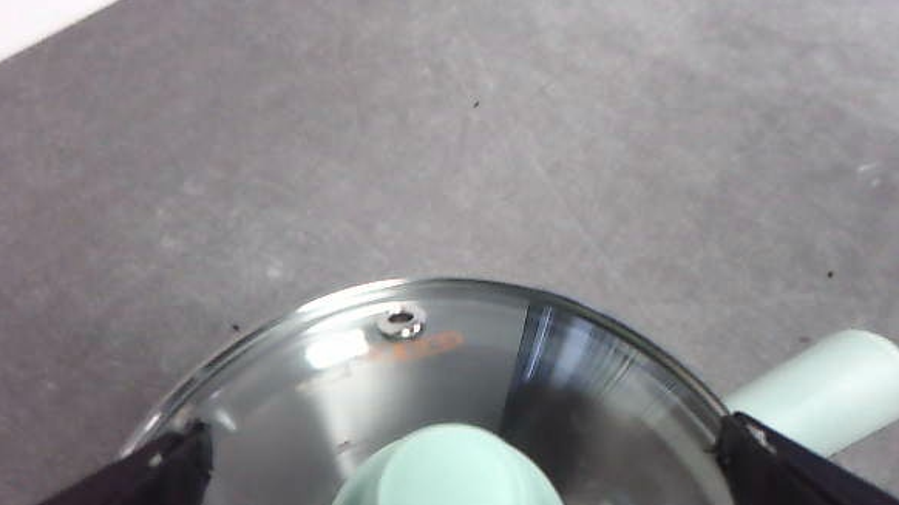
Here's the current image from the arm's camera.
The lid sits 6.3 cm from the gripper's fingertips.
